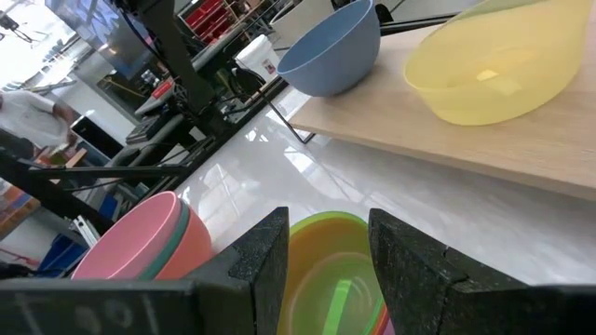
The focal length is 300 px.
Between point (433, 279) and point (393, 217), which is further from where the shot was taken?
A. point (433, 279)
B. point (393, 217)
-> B
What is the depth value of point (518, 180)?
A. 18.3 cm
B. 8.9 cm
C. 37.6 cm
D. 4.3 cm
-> A
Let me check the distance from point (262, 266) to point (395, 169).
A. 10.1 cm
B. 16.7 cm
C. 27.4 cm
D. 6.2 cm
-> C
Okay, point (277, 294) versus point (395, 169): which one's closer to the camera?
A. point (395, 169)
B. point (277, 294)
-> B
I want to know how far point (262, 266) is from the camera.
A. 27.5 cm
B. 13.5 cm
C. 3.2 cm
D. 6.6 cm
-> D
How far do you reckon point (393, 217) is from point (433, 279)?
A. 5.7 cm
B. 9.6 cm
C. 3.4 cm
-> C
